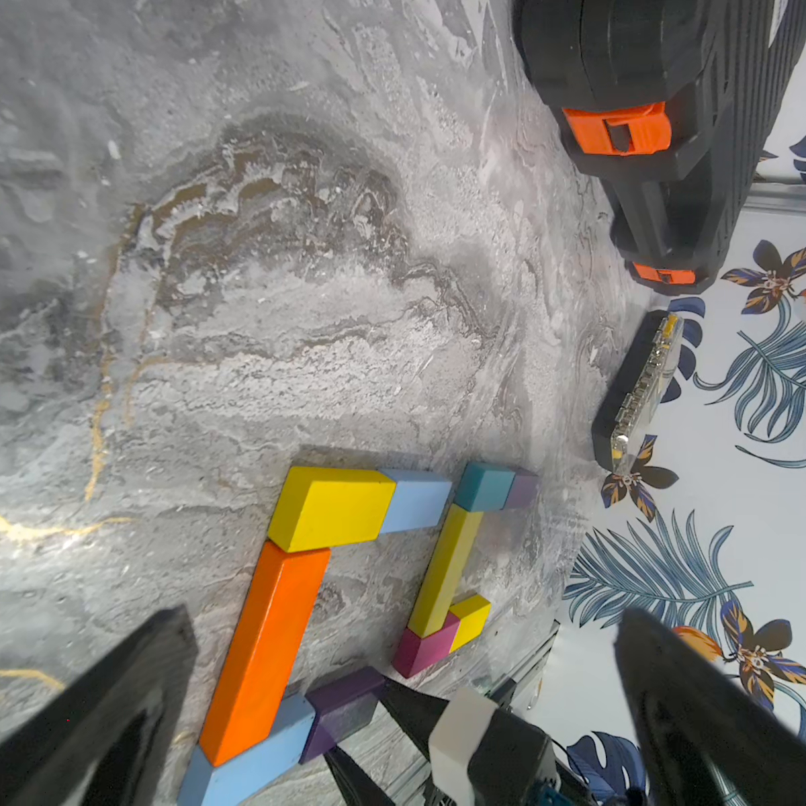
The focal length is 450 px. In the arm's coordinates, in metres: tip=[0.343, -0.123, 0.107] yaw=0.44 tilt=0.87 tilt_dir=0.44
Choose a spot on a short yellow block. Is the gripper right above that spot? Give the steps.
Short yellow block: pixel (330, 510)
Where the gripper would land: (185, 455)
Gap right in the image ≈ 0.046 m
Gap up in the image ≈ -0.046 m
Image right, in the arm's axes = (cos(yaw), sin(yaw)) = (cos(0.44), sin(0.44)) = (0.905, 0.426)
Image up, in the arm's axes = (-sin(yaw), cos(yaw)) = (-0.426, 0.905)
Move = gap right × image right + gap up × image up = 0.046 × (0.905, 0.426) + (-0.046) × (-0.426, 0.905) = (0.061, -0.022) m
New position = tip + move = (0.343, -0.123) + (0.061, -0.022) = (0.404, -0.145) m
Length of the move = √(0.061² + (-0.022)²) = 0.065 m
Lined up (within 0.02 m)? 0.065 ≥ 0.02, so no
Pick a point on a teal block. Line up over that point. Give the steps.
Teal block: pixel (487, 479)
Where the gripper would land: (185, 455)
Gap right in the image ≈ 0.185 m
Gap up in the image ≈ -0.112 m
Image right, in the arm's axes = (cos(yaw), sin(yaw)) = (cos(0.44), sin(0.44)) = (0.905, 0.426)
Image up, in the arm's axes = (-sin(yaw), cos(yaw)) = (-0.426, 0.905)
Move = gap right × image right + gap up × image up = 0.185 × (0.905, 0.426) + (-0.112) × (-0.426, 0.905) = (0.215, -0.023) m
New position = tip + move = (0.343, -0.123) + (0.215, -0.023) = (0.558, -0.146) m
Length of the move = √(0.215² + (-0.023)²) = 0.216 m
Lined up before moving (within 0.02 m)? 0.216 ≥ 0.02, so no
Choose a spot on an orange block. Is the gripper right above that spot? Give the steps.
Orange block: pixel (277, 606)
Where the gripper would land: (185, 455)
Gap right in the image ≈ 0.016 m
Gap up in the image ≈ -0.074 m
Image right, in the arm's axes = (cos(yaw), sin(yaw)) = (cos(0.44), sin(0.44)) = (0.905, 0.426)
Image up, in the arm's axes = (-sin(yaw), cos(yaw)) = (-0.426, 0.905)
Move = gap right × image right + gap up × image up = 0.016 × (0.905, 0.426) + (-0.074) × (-0.426, 0.905) = (0.046, -0.060) m
New position = tip + move = (0.343, -0.123) + (0.046, -0.060) = (0.389, -0.183) m
Length of the move = √(0.046² + (-0.060)²) = 0.076 m
Lined up (within 0.02 m)? 0.076 ≥ 0.02, so no
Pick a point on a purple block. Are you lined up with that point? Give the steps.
Purple block: pixel (344, 700)
Where the gripper would land: (185, 455)
Gap right in the image ≈ 0.047 m
Gap up in the image ≈ -0.182 m
Image right, in the arm's axes = (cos(yaw), sin(yaw)) = (cos(0.44), sin(0.44)) = (0.905, 0.426)
Image up, in the arm's axes = (-sin(yaw), cos(yaw)) = (-0.426, 0.905)
Move = gap right × image right + gap up × image up = 0.047 × (0.905, 0.426) + (-0.182) × (-0.426, 0.905) = (0.120, -0.145) m
New position = tip + move = (0.343, -0.123) + (0.120, -0.145) = (0.463, -0.268) m
Length of the move = √(0.120² + (-0.145)²) = 0.188 m
Lined up (within 0.02 m)? 0.188 ≥ 0.02, so no
